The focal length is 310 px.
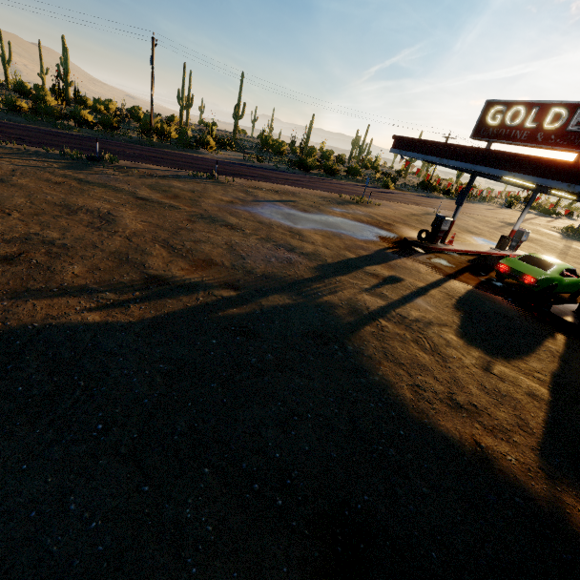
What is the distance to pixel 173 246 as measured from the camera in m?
9.28

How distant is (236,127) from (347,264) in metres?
49.5

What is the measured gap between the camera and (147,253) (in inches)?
335

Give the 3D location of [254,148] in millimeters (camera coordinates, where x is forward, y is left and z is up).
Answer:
(46051, 5415, 21299)

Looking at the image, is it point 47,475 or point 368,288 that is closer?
point 47,475

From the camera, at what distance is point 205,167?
2236 centimetres

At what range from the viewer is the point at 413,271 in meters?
12.2

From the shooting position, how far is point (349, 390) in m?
5.45

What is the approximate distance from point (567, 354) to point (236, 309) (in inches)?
363

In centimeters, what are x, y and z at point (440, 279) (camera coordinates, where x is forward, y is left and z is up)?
(1215, -591, 43)

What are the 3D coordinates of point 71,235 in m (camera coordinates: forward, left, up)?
(8.41, 6.11, 1.53)

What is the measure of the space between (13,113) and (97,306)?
3096cm

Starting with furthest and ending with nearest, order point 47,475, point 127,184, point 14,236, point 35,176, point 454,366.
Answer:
point 127,184 → point 35,176 → point 14,236 → point 454,366 → point 47,475

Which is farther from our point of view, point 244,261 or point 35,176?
point 35,176

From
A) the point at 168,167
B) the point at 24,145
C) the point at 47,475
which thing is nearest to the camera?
the point at 47,475

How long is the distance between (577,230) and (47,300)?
5075cm

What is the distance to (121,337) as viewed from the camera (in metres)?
5.35

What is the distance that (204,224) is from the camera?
1172 centimetres

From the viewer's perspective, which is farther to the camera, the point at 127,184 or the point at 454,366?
the point at 127,184

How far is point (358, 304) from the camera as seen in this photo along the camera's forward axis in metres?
8.43

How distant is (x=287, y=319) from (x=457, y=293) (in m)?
7.29

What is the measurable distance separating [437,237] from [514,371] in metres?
10.9

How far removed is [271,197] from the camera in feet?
60.7
